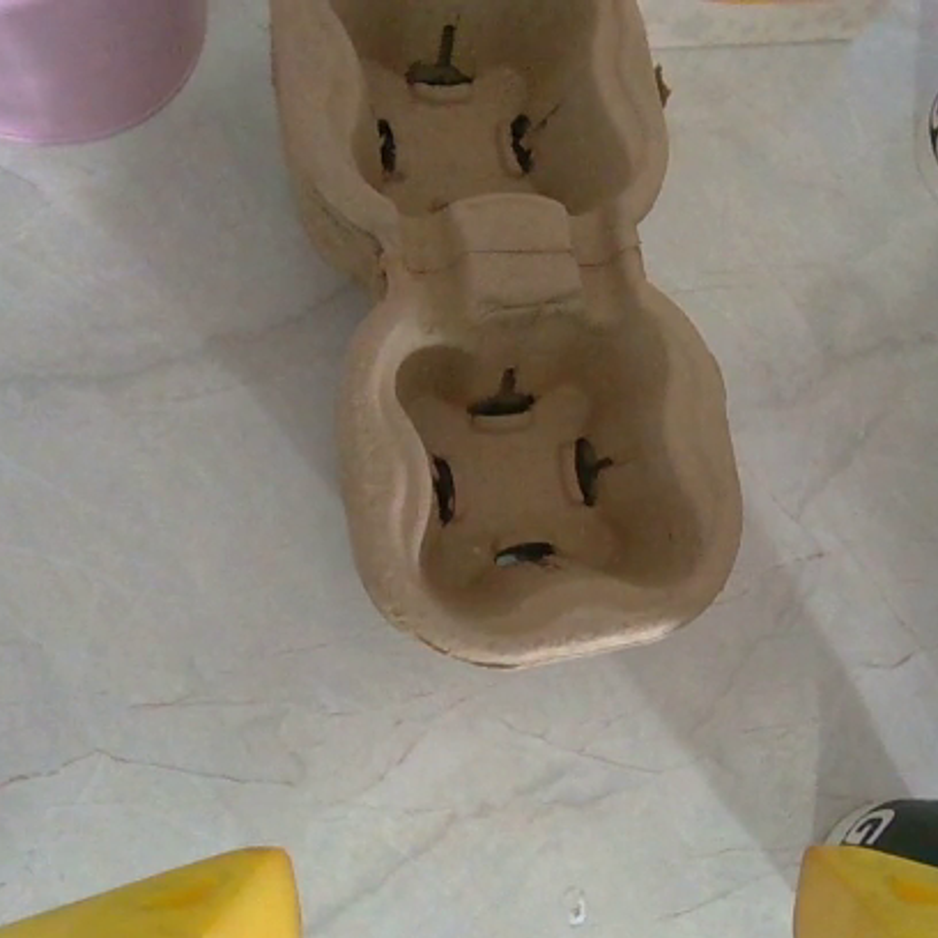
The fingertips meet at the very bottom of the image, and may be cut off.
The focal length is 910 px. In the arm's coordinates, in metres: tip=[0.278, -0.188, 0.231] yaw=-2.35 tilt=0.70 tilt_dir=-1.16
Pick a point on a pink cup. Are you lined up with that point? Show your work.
Pink cup: at (33, 70)
Going straight down, the gripper lands at: (348, 780)
Offset right in the picture ≈ -0.101 m
Offset up in the picture ≈ 0.206 m
Picture right, in the arm's axes = (cos(yaw), sin(yaw)) = (cos(-2.35), sin(-2.35)) = (-0.703, -0.711)
Picture up, in the arm's axes = (-sin(yaw), cos(yaw)) = (0.711, -0.703)
Move = offset right × picture right + offset up × picture up = -0.101 × (-0.703, -0.711) + 0.206 × (0.711, -0.703) = (0.217, -0.073) m
New position = tip + move = (0.278, -0.188) + (0.217, -0.073) = (0.495, -0.261) m
Distance to move = √(0.217² + (-0.073)²) = 0.229 m
Lined up (within 0.02 m)? 0.229 ≥ 0.02, so no
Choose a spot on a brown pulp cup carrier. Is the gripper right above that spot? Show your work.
Brown pulp cup carrier: at (543, 493)
Going straight down, the gripper lands at: (348, 780)
Offset right in the picture ≈ 0.053 m
Offset up in the picture ≈ 0.089 m
Picture right, in the arm's axes = (cos(yaw), sin(yaw)) = (cos(-2.35), sin(-2.35)) = (-0.703, -0.711)
Picture up, in the arm's axes = (-sin(yaw), cos(yaw)) = (0.711, -0.703)
Move = offset right × picture right + offset up × picture up = 0.053 × (-0.703, -0.711) + 0.089 × (0.711, -0.703) = (0.026, -0.100) m
New position = tip + move = (0.278, -0.188) + (0.026, -0.100) = (0.304, -0.288) m
Distance to move = √(0.026² + (-0.100)²) = 0.103 m
Lined up (within 0.02 m)? 0.103 ≥ 0.02, so no
